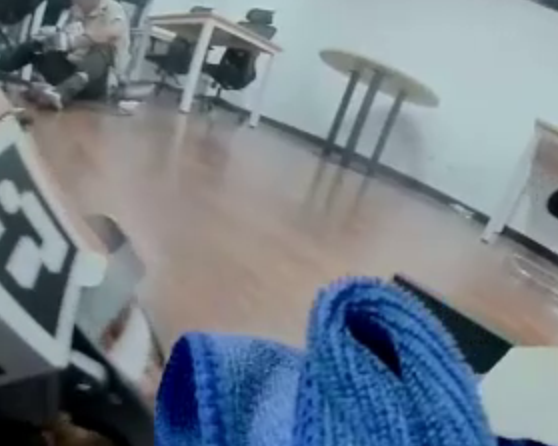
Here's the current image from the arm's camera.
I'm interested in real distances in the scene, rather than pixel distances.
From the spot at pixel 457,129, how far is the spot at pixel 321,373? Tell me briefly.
Roughly 9.0 feet in a straight line.
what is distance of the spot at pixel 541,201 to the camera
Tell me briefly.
It's about 6.0 feet away.
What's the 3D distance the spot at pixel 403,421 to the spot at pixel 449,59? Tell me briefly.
~9.7 feet
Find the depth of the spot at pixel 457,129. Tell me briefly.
Depth: 7.3 feet.
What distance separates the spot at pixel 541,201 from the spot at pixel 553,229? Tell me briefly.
Somewhere around 0.8 feet.
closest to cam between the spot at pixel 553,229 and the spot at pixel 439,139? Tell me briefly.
The spot at pixel 553,229 sits closer.
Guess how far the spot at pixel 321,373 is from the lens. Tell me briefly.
Estimated at 0.2 feet.
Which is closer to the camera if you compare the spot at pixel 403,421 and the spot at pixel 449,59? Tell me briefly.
The spot at pixel 403,421 is nearer the lens.
